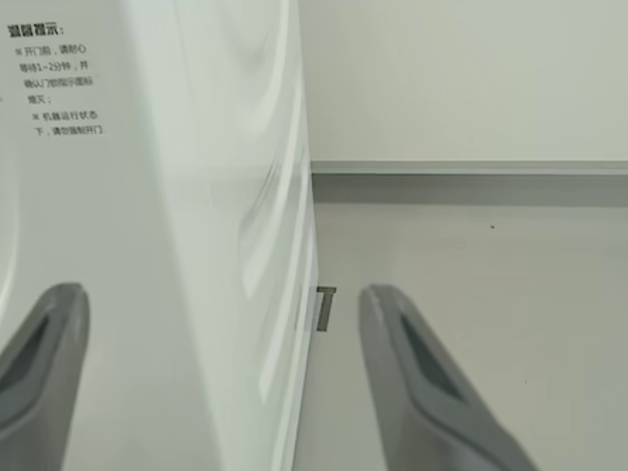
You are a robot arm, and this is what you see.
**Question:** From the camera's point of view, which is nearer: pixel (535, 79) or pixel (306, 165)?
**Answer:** pixel (306, 165)

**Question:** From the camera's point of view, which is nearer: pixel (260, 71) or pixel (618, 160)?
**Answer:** pixel (260, 71)

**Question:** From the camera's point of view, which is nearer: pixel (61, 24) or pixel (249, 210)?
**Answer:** pixel (61, 24)

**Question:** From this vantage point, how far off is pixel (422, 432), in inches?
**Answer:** 3.5

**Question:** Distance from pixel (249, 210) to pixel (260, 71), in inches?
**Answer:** 4.4

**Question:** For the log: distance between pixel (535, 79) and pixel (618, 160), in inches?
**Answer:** 6.0

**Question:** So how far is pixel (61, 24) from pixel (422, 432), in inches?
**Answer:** 8.5

